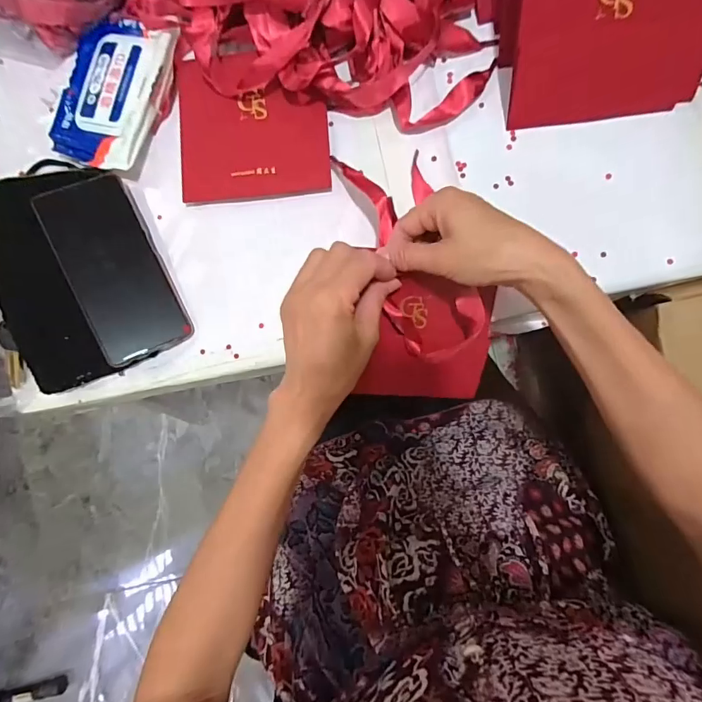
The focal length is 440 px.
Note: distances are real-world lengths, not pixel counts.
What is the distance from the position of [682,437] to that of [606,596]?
0.21 m

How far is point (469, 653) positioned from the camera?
0.926 feet

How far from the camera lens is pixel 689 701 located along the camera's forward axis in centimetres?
23.3

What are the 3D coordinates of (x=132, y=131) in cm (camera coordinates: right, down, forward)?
(-20.2, -20.4, 40.5)

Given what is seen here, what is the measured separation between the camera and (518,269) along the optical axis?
28.6 cm

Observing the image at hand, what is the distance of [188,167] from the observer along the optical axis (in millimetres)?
411

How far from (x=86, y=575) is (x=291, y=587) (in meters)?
1.11

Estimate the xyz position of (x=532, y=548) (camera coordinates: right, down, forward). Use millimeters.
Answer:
(166, 181, 402)

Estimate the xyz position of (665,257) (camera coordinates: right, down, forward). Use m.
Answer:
(0.271, -0.081, 0.377)

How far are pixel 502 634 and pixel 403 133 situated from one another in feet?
1.35

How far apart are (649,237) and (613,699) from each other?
0.34 meters

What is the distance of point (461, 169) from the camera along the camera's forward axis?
0.40m

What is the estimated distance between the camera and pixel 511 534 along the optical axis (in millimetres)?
410

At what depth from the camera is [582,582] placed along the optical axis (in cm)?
40.4

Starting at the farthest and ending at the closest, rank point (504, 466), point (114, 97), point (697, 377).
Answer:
point (697, 377) → point (504, 466) → point (114, 97)

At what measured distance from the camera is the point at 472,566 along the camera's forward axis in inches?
15.46

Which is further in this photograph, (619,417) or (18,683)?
(18,683)

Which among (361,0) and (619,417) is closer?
(619,417)

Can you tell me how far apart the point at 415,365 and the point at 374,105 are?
0.24m

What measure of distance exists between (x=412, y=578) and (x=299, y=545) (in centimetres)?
13.1

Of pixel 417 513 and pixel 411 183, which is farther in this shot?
pixel 417 513

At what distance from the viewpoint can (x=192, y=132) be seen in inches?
16.18

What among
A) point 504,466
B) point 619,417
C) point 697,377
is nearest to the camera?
point 619,417
